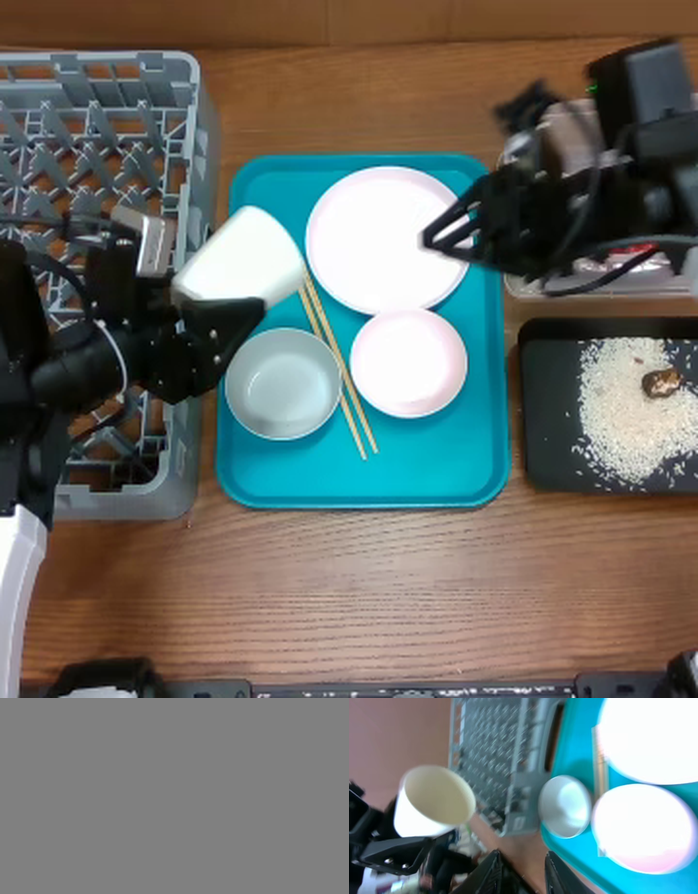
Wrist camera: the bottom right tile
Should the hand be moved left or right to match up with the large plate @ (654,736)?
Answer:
right
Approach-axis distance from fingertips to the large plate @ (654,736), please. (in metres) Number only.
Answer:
0.194
